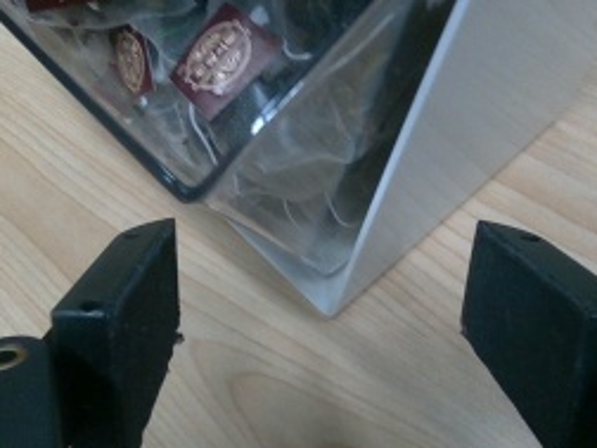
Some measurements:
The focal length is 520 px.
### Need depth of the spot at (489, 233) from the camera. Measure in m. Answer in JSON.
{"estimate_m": 0.095}

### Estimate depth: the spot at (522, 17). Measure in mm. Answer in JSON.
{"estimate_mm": 113}

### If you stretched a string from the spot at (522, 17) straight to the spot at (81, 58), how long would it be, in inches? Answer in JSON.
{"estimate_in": 4.3}

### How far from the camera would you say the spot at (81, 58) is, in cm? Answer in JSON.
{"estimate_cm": 13.7}

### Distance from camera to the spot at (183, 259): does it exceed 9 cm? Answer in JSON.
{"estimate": true}

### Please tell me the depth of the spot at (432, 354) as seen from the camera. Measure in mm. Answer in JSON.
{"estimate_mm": 145}

